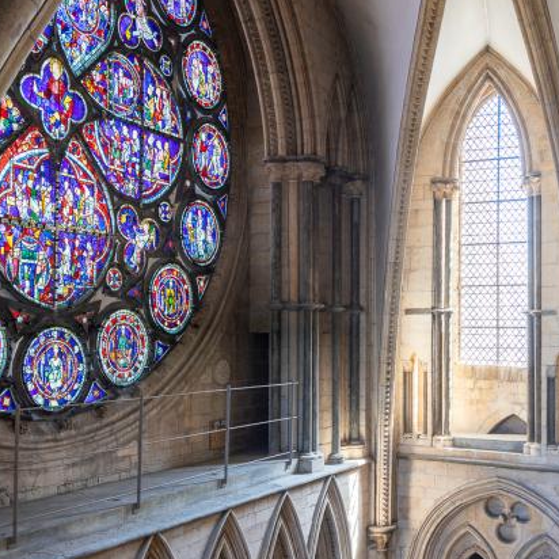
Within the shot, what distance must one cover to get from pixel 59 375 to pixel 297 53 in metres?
3.52

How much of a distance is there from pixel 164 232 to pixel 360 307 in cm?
221

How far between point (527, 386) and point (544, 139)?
2.48 meters

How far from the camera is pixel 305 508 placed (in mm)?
9158

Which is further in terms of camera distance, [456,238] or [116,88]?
[456,238]

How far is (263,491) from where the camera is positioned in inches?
329

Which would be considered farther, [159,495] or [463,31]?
[463,31]

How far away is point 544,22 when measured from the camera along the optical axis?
899cm

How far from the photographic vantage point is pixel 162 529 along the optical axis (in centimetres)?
696

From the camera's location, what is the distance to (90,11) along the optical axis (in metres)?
8.04

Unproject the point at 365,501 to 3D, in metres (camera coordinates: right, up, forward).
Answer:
(0.85, -2.20, 10.44)

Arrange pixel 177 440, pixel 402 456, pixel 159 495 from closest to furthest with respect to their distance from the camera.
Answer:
pixel 159 495 → pixel 177 440 → pixel 402 456

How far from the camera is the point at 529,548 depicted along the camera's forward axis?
33.9ft

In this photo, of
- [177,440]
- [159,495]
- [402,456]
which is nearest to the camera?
[159,495]

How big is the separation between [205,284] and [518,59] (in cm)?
382

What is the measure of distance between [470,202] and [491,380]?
188 centimetres

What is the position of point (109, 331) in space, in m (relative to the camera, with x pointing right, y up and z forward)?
(-1.33, -0.41, 8.23)

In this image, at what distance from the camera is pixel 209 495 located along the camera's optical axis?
7.87 metres

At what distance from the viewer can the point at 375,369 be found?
33.8 ft

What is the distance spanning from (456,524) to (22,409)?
5455mm

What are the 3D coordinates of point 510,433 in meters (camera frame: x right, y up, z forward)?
(2.41, -1.60, 10.91)

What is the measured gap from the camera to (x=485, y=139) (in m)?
11.0

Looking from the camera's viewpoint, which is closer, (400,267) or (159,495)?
(159,495)
